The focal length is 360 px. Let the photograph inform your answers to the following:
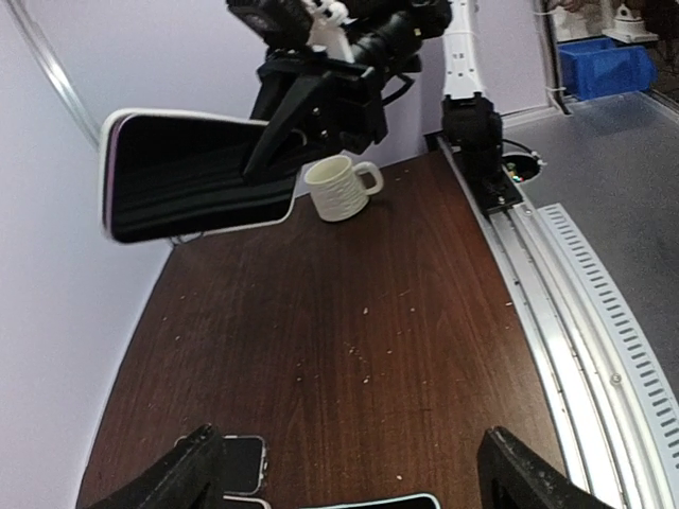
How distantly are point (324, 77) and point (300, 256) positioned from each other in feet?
1.368

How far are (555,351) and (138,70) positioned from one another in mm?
901

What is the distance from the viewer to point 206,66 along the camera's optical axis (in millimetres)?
621

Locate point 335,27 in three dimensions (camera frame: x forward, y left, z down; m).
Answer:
(0.196, 0.009, -0.155)

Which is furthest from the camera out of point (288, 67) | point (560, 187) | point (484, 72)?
point (484, 72)

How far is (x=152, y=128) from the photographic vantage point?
157 mm

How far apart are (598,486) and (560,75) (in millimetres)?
745

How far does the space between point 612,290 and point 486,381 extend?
18.7cm

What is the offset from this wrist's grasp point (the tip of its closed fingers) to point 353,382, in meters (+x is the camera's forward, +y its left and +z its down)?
(0.306, -0.005, 0.081)

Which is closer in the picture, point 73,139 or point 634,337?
point 634,337

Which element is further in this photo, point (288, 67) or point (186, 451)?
point (288, 67)

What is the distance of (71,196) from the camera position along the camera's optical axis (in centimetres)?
60.9

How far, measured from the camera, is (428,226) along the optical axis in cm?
54.0

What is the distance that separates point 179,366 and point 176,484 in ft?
1.761

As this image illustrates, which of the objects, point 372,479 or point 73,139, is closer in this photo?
point 372,479

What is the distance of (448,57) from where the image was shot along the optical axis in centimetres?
44.1

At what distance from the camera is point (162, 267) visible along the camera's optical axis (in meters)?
0.811

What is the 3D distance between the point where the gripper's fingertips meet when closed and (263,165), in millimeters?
187

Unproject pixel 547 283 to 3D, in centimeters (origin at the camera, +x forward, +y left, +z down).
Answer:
(38.3, -23.8, 2.1)

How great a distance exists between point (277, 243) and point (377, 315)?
294 mm

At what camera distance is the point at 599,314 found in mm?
326

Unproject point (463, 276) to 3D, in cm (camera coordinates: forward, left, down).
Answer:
(44.8, -14.8, 1.3)

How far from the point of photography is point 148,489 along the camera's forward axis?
0.186 feet

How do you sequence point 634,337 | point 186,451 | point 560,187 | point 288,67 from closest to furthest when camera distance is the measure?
point 186,451 → point 288,67 → point 634,337 → point 560,187

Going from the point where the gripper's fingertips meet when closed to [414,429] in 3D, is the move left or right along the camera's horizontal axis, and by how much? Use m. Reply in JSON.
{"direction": "right", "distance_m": 0.065}

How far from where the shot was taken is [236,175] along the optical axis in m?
0.219

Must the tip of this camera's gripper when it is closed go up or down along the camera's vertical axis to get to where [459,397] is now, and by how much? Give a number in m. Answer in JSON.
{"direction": "down", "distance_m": 0.081}
